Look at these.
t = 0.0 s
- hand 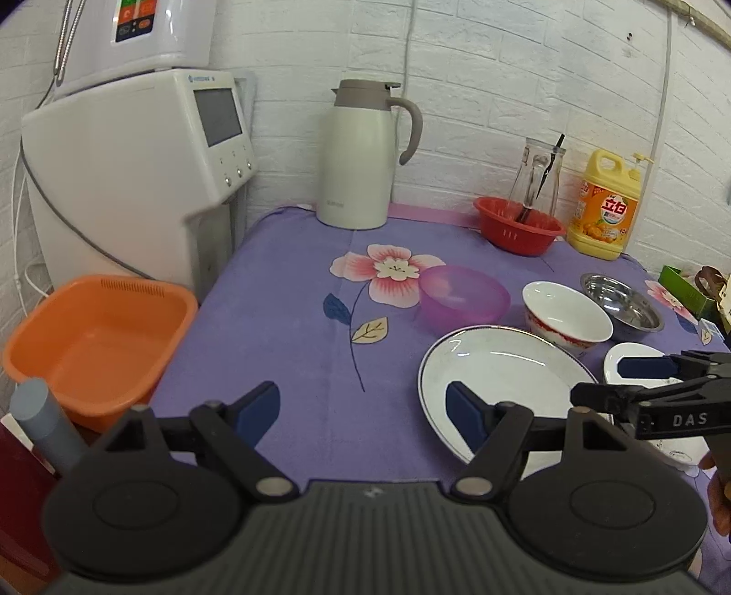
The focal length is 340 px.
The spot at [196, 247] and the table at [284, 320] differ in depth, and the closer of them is the table at [284, 320].
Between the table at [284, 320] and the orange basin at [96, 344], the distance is 45 centimeters.
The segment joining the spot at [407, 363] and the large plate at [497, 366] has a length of 8 centimeters.
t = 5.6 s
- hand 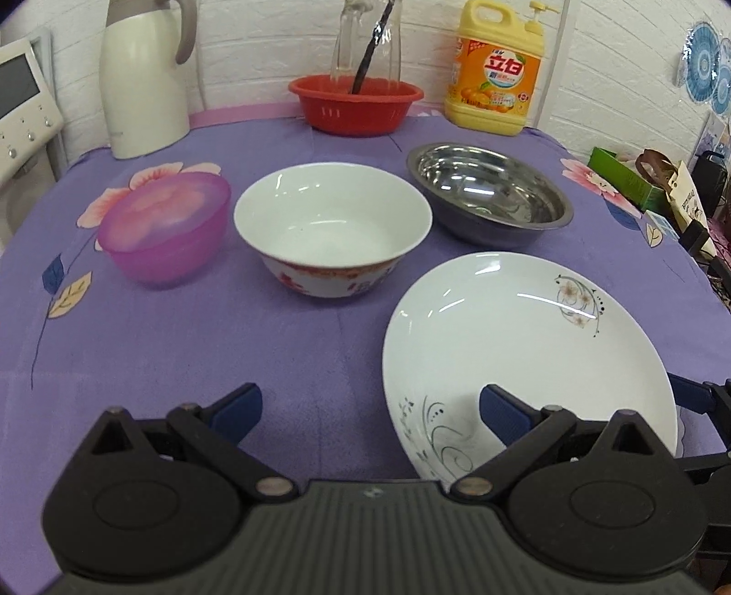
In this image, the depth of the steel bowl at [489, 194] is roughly 29 centimeters.
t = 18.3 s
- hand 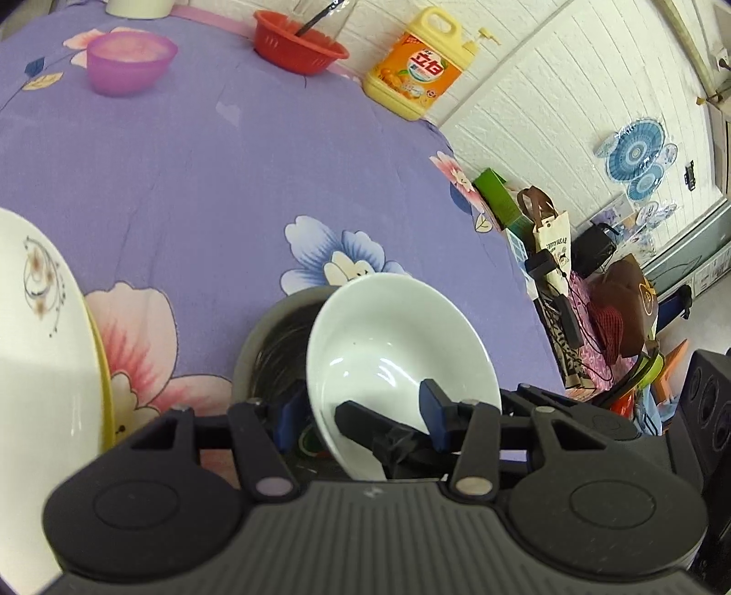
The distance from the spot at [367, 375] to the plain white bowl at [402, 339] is 3 centimeters.
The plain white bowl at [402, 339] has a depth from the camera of 18 centimeters.
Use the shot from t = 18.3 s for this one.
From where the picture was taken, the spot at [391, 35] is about 54 centimeters away.
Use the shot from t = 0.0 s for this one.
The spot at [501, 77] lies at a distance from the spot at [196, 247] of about 66 centimeters.
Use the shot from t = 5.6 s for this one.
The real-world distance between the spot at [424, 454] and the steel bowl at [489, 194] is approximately 24 centimeters.
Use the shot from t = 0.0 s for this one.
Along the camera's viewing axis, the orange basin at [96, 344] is 47 centimeters out.
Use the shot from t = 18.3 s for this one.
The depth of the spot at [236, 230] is 22 centimeters.
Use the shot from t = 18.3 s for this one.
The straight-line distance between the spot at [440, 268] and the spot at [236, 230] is 22 centimeters.
